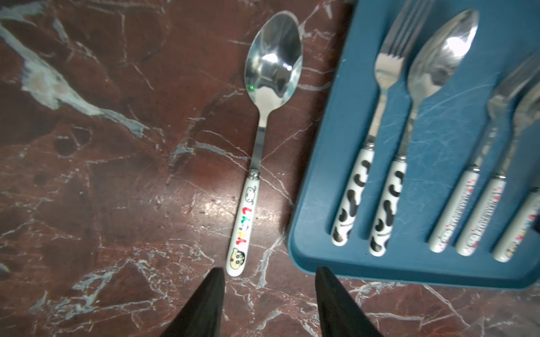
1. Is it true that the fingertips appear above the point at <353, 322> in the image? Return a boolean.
True.
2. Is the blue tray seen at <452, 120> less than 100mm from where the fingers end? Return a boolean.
false
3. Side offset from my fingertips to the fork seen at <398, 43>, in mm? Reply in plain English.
From here, 93mm right.
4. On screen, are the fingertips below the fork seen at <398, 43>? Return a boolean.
True.
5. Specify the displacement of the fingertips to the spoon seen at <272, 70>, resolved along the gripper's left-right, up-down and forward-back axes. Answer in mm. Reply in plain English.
Approximately 2mm right, 85mm up and 69mm forward.
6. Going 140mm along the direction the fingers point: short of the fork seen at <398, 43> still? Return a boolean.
false
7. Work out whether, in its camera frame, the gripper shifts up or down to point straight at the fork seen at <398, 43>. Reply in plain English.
The answer is up.
